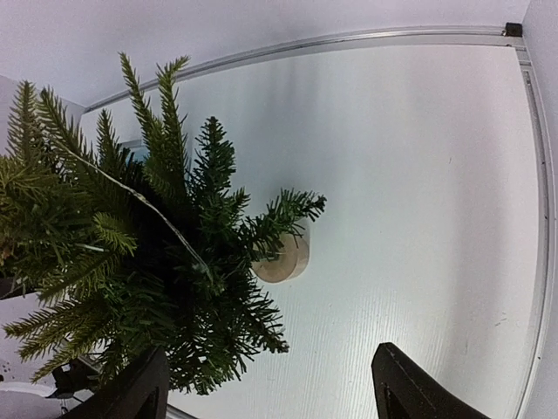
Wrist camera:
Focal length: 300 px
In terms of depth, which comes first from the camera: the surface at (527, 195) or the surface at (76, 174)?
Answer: the surface at (76, 174)
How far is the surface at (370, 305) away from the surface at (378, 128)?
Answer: 25.6 cm
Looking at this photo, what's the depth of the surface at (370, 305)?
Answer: 39.1 cm
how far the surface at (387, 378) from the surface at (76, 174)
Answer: 16.4 cm
